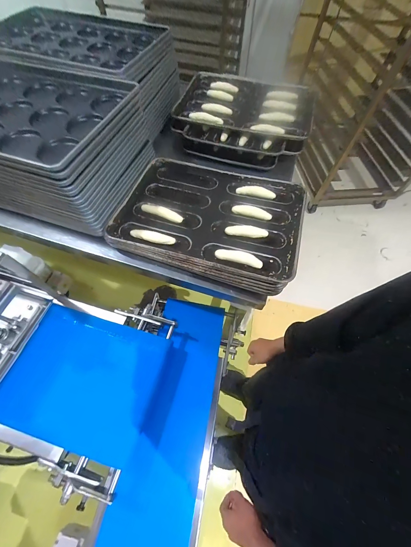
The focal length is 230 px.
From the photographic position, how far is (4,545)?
1013 mm

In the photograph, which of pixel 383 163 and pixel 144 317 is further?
pixel 383 163

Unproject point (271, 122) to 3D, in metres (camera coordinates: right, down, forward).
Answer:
(0.275, -0.625, 0.967)

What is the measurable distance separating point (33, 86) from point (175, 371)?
1.01m

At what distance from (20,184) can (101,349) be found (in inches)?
19.39

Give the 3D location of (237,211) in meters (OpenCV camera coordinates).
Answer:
(0.097, -0.192, 0.717)

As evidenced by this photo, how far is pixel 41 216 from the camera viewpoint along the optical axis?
735mm

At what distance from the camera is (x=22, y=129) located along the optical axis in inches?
24.55

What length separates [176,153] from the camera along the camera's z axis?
97.0 centimetres

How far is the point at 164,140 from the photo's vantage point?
3.122 feet

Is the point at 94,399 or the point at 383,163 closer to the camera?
the point at 94,399

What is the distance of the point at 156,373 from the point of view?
2.255 ft

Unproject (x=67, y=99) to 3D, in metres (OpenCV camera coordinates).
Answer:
(-0.432, -0.549, 0.733)

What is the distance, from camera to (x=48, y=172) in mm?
525

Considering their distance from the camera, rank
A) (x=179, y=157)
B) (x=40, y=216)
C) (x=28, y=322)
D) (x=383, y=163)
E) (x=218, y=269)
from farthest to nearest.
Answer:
(x=383, y=163) > (x=179, y=157) > (x=40, y=216) > (x=28, y=322) > (x=218, y=269)

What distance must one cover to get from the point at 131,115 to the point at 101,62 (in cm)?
24.9

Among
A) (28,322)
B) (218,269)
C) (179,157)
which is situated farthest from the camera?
(179,157)

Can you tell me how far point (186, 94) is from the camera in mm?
1100

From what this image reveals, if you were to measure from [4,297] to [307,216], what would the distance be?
7.397 feet

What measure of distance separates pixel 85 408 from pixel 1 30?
136.2 centimetres

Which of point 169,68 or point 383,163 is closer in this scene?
point 169,68

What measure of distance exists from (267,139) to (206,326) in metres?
0.73

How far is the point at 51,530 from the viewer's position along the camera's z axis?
42.05 inches
